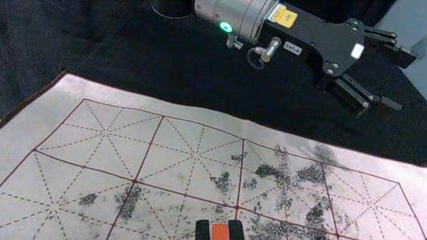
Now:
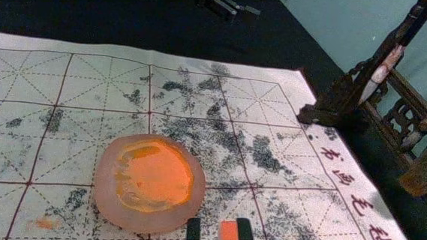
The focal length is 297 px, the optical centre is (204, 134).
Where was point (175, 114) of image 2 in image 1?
[267, 213]
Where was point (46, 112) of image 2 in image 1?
[124, 188]
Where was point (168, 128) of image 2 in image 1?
[257, 234]
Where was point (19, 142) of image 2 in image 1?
[87, 227]
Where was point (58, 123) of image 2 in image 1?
[133, 206]
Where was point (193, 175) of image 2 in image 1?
out of view
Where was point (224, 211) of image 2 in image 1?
out of view
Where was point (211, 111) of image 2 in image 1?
[312, 215]
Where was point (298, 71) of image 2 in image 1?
[426, 169]
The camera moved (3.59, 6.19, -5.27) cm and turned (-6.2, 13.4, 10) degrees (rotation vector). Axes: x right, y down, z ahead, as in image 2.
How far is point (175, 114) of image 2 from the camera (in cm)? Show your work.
Same point in image 1: (267, 213)
Lens distortion: small
Without the rotation = (267, 213) rotated by (6.2, -13.4, -10) degrees = (206, 172)
Parallax in y = 172 - 114 = 58 px
Pixels from centre = 172 - 134 = 38 px
Depth = (focal length * move down - pixels from centre * move ahead) / parallax = (297 * 6.19 - 38 * (-5.27)) / 58 = (1838.43 - (-200.26)) / 58 = 2038.69 / 58 = 35.1 cm
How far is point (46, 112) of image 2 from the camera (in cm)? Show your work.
Same point in image 1: (124, 188)
Lens distortion: small
Without the rotation = (124, 188) rotated by (6.2, -13.4, -10) degrees = (54, 179)
Parallax in y = 179 - 112 = 67 px
Pixels from centre = 179 - 134 = 45 px
Depth = (focal length * move down - pixels from centre * move ahead) / parallax = (297 * 6.19 - 45 * (-5.27)) / 67 = (1838.43 - (-237.15)) / 67 = 2075.58 / 67 = 31.0 cm
